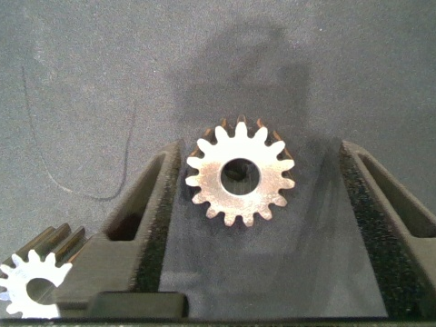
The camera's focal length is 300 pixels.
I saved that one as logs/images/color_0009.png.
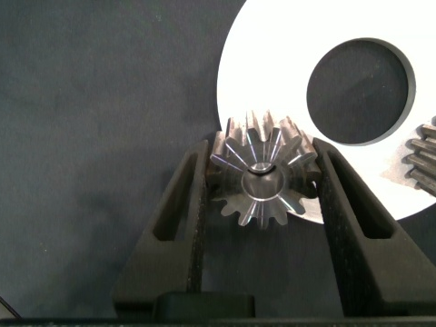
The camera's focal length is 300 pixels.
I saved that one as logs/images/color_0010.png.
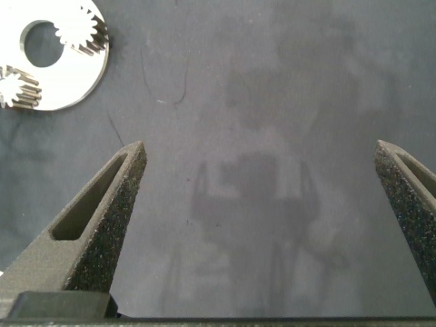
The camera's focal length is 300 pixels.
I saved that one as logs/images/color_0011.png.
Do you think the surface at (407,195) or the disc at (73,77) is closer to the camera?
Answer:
The surface at (407,195)
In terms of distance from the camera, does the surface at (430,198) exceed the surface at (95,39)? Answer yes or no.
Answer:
No
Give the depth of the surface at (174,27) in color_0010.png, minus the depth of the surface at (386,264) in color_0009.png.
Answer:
6.5 cm
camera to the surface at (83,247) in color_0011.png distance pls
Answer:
About 7.5 cm
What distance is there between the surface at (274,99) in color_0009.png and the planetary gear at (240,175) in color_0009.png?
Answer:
About 3.7 cm
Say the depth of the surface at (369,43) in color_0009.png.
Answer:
About 11.9 cm
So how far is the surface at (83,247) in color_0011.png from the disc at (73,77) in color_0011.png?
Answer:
About 28.9 cm
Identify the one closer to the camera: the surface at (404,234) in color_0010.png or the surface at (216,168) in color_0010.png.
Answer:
The surface at (404,234) in color_0010.png
